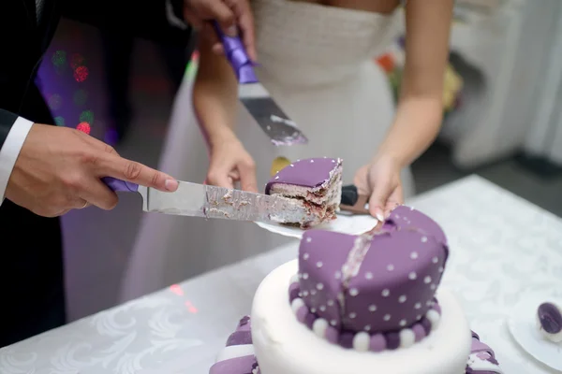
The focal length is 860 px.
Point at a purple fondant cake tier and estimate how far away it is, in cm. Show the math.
Location: (374, 274)
Edges: (301, 291), (447, 253)
Apparent size = sqrt((447 - 301)**2 + (291 - 253)**2) = 151 px
True size ~ 15.1 cm
Distance from the camera = focal length * true size / apparent size = 860 * 15.1 / 151 = 86.0 cm
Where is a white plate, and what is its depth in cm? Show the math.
Location: (332, 225)
Edges: (256, 223), (377, 222)
Apparent size = sqrt((377 - 256)**2 + (223 - 222)**2) = 121 px
True size ~ 15.6 cm
Distance from the camera = focal length * true size / apparent size = 860 * 15.6 / 121 = 110.9 cm
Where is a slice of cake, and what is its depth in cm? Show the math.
Location: (309, 190)
Edges: (275, 217), (341, 170)
Apparent size = sqrt((341 - 275)**2 + (217 - 170)**2) = 81 px
True size ~ 10.0 cm
Distance from the camera = focal length * true size / apparent size = 860 * 10.0 / 81 = 106.2 cm
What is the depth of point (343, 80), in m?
1.509
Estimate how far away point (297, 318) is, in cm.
89.3
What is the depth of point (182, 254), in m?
1.525
